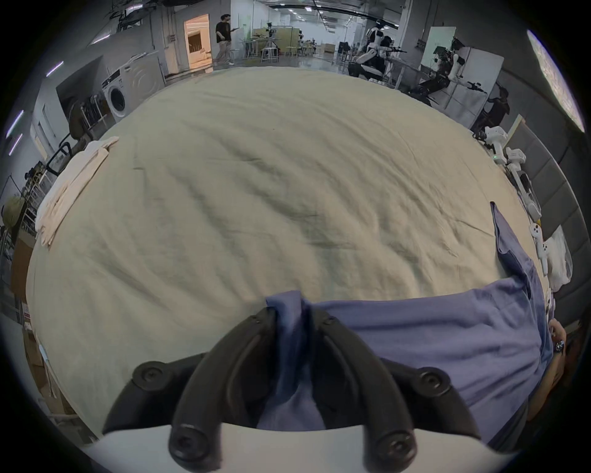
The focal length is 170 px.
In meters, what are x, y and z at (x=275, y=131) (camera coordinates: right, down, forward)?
(-0.027, -0.137, 0.201)

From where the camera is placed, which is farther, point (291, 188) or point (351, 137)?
point (351, 137)

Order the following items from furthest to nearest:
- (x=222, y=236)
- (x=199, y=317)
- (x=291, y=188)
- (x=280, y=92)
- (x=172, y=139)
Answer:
(x=280, y=92) > (x=172, y=139) > (x=291, y=188) > (x=222, y=236) > (x=199, y=317)

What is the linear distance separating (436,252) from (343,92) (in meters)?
0.44

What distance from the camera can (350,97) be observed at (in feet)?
1.05

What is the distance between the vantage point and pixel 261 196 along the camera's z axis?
0.484ft

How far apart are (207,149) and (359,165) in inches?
7.18

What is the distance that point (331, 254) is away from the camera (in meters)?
0.13

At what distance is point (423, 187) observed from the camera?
17.7 centimetres

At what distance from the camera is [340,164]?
0.18 m

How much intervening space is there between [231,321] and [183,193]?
0.415ft

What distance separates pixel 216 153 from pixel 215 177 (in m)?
0.04

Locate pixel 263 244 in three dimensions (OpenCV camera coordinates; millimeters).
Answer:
(-25, 6, 129)

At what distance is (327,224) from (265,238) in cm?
5.1

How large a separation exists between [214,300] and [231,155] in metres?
0.15

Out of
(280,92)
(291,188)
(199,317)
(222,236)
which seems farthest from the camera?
(280,92)

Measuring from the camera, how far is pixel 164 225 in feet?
0.42

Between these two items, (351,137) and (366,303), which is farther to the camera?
(351,137)

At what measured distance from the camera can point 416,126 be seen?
29.1 cm

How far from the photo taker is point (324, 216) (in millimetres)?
142

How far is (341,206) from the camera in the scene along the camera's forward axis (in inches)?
5.86

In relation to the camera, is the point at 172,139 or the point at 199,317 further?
the point at 172,139

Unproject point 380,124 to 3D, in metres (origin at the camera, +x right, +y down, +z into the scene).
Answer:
(0.155, -0.207, 0.252)
